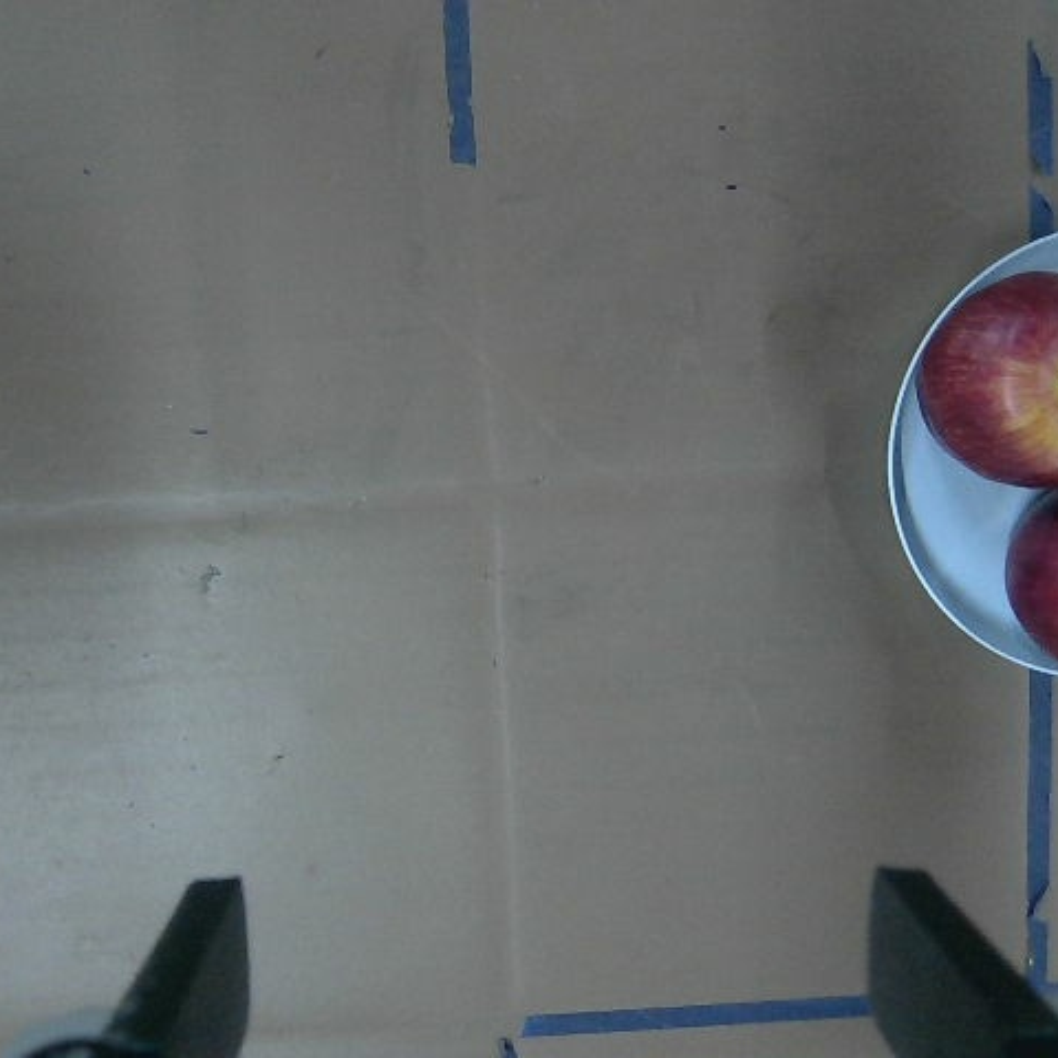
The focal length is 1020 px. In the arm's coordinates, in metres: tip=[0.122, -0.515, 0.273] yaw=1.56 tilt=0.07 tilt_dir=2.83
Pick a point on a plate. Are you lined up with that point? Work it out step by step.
Plate: at (953, 516)
Spot straight below the gripper: (497, 645)
Gap right in the picture ≈ 0.188 m
Gap up in the picture ≈ 0.051 m
Picture right, in the arm's axes = (cos(yaw), sin(yaw)) = (cos(1.56), sin(1.56)) = (0.011, 1.000)
Picture up, in the arm's axes = (-sin(yaw), cos(yaw)) = (-1.000, 0.011)
Move = gap right × picture right + gap up × picture up = 0.188 × (0.011, 1.000) + 0.051 × (-1.000, 0.011) = (-0.049, 0.189) m
Target = tip + move = (0.122, -0.515) + (-0.049, 0.189) = (0.073, -0.326) m
Length of the move = √((-0.049)² + 0.189²) = 0.195 m
Lined up (within 0.02 m)? 0.195 ≥ 0.02, so no
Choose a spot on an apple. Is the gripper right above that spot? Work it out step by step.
Apple: at (1041, 369)
Spot straight below the gripper: (497, 645)
Gap right in the picture ≈ 0.189 m
Gap up in the picture ≈ 0.103 m
Picture right, in the arm's axes = (cos(yaw), sin(yaw)) = (cos(1.56), sin(1.56)) = (0.011, 1.000)
Picture up, in the arm's axes = (-sin(yaw), cos(yaw)) = (-1.000, 0.011)
Move = gap right × picture right + gap up × picture up = 0.189 × (0.011, 1.000) + 0.103 × (-1.000, 0.011) = (-0.101, 0.190) m
Target = tip + move = (0.122, -0.515) + (-0.101, 0.190) = (0.021, -0.325) m
Length of the move = √((-0.101)² + 0.190²) = 0.215 m
Lined up (within 0.02 m)? 0.215 ≥ 0.02, so no
